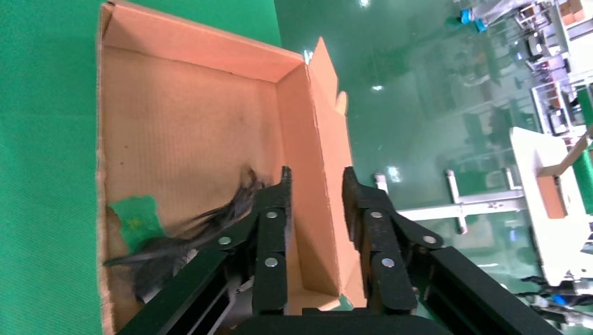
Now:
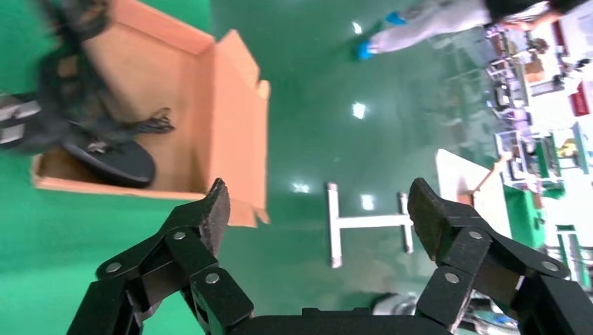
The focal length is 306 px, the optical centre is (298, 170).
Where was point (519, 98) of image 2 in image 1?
[555, 43]
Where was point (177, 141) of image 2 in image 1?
hidden
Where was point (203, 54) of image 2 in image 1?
[285, 81]
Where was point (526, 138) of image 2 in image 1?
[567, 88]
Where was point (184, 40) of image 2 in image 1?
[263, 66]
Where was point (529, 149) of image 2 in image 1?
[571, 98]
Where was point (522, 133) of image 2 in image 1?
[562, 83]
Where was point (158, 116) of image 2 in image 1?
[247, 183]
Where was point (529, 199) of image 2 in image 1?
[587, 157]
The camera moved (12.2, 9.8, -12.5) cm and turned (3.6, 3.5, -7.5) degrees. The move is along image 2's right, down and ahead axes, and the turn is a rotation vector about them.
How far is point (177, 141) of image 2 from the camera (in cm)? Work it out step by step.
In image 1: hidden, so can't triangulate
Depth by eye: about 43.0 cm
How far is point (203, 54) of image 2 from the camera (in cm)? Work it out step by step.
In image 1: (285, 81)
Lens distortion: small
With the camera's turn undone = (285, 81) rotated by (-3.6, -3.5, 7.5) degrees = (277, 99)
Shift in x = 277 - 203 = 74 px
Pixels from centre = 277 - 298 = -21 px
Depth = (focal length * move right - pixels from centre * move ahead) / shift = (306 * 12.2 - (-21) * (-12.5)) / 74 = (3733.2 - 262.5) / 74 = 3470.7 / 74 = 46.9 cm
